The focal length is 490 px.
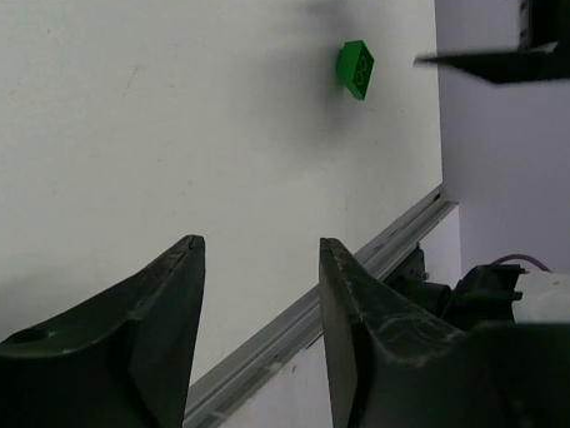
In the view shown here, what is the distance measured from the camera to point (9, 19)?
0.717 ft

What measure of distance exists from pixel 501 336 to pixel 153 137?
28.1 centimetres

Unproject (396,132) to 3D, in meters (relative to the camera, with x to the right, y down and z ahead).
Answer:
(0.138, -0.101, 0.602)

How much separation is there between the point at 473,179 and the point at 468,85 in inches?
5.94

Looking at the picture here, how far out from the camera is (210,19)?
325 millimetres

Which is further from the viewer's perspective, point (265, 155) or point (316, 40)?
point (316, 40)

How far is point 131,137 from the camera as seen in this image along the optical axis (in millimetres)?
280

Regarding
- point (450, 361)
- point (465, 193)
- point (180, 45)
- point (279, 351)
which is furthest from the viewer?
point (465, 193)

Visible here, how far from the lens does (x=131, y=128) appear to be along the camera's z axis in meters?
0.28

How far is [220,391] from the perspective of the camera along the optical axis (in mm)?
369

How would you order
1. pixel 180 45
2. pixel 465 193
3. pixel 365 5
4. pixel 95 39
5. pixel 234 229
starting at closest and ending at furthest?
1. pixel 95 39
2. pixel 180 45
3. pixel 234 229
4. pixel 365 5
5. pixel 465 193

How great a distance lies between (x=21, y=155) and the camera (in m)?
0.23

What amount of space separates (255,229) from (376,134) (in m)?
0.24

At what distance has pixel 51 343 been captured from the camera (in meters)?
0.07

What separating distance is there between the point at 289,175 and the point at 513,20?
486 mm

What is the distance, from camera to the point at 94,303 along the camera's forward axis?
3.65 inches

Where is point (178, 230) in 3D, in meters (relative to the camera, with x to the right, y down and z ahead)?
(-0.069, 0.011, 0.316)

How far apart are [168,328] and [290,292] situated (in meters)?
0.34

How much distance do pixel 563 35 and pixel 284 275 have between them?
0.886 ft

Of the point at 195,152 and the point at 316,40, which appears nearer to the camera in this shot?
the point at 195,152

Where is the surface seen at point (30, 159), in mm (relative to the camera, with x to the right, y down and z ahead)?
(-123, -26, 233)

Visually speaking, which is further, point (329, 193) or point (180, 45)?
point (329, 193)

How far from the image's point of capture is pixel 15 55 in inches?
8.74
